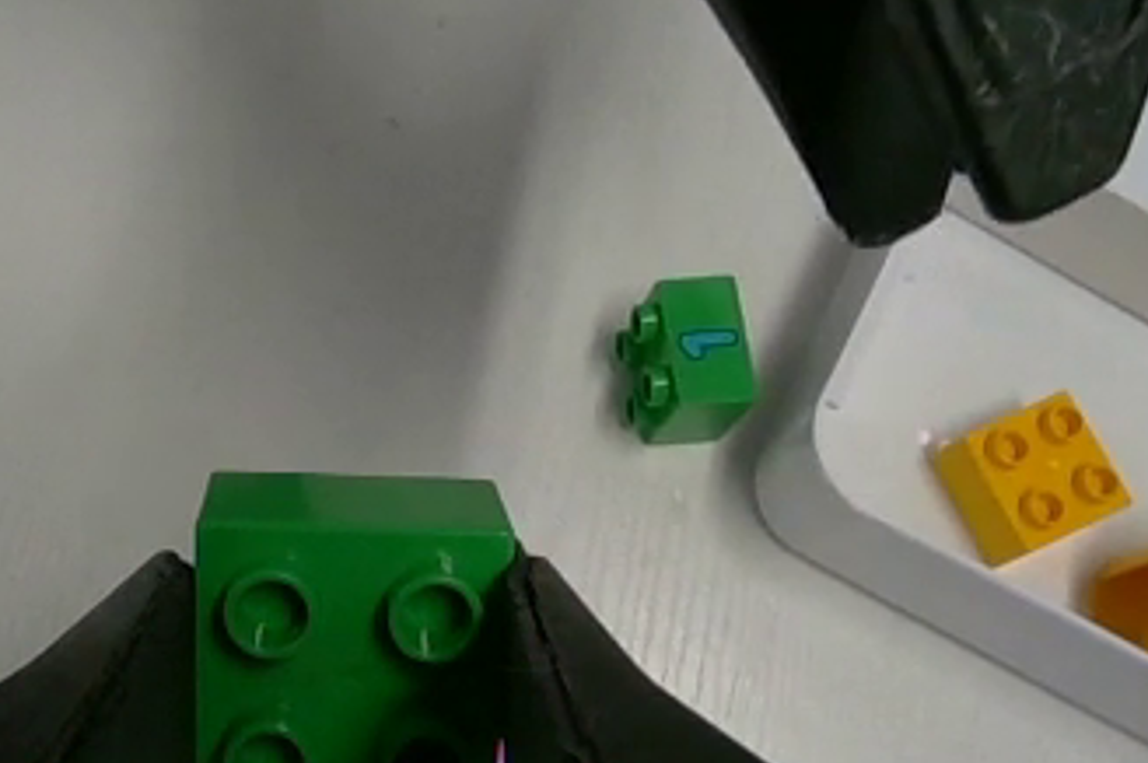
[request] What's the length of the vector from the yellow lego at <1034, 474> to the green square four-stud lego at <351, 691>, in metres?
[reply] 0.244 m
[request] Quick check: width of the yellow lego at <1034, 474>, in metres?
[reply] 0.037 m
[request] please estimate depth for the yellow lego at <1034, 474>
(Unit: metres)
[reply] 0.325 m
